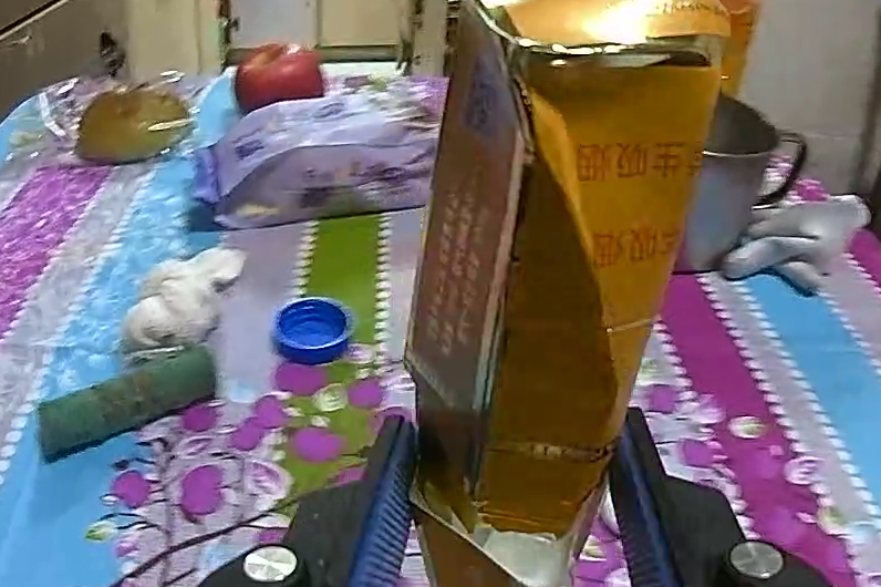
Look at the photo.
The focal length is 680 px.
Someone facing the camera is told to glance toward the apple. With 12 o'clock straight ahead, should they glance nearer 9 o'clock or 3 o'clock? 3 o'clock
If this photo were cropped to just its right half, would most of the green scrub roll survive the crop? no
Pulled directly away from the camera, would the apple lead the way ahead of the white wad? yes
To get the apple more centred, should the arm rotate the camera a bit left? yes
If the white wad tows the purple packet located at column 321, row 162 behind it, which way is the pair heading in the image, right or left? left
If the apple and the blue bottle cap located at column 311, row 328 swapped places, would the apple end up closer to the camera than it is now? yes
